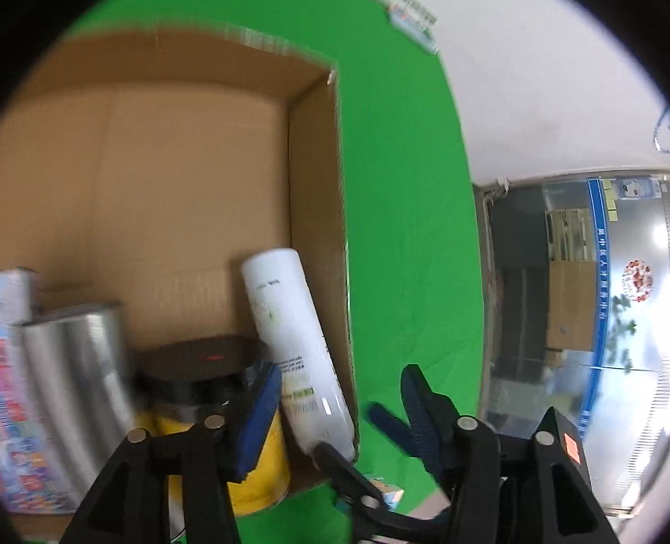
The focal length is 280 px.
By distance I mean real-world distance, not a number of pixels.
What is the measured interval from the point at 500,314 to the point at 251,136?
2391 millimetres

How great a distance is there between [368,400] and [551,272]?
6.904 ft

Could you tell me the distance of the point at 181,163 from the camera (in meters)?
0.18

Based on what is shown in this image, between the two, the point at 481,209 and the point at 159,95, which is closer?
the point at 159,95

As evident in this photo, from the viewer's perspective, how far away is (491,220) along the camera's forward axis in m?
2.04

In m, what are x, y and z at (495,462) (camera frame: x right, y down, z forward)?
(0.047, 0.055, 0.057)

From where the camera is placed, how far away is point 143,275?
16.7 cm

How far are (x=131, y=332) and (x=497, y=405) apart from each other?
9.174ft

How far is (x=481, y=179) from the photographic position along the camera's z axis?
6.037 feet

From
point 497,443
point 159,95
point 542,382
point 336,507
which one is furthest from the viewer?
point 542,382

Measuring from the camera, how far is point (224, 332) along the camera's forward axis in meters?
0.20

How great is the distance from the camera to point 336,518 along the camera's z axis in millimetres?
269

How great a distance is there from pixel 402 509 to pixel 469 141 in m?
1.57

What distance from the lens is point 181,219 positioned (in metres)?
0.18

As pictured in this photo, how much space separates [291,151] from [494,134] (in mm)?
1388

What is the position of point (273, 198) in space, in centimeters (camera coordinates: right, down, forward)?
(-5.3, -6.4, 23.2)

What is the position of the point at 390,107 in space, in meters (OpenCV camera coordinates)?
(0.080, -0.246, 0.354)

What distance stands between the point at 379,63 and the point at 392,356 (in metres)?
0.45

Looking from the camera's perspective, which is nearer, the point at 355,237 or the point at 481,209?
the point at 355,237

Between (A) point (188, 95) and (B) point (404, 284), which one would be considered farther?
(B) point (404, 284)

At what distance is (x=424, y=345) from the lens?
37.5cm

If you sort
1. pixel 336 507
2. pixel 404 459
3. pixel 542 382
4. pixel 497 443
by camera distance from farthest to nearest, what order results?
pixel 542 382, pixel 404 459, pixel 336 507, pixel 497 443

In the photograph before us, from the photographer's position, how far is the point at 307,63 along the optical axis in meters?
0.19
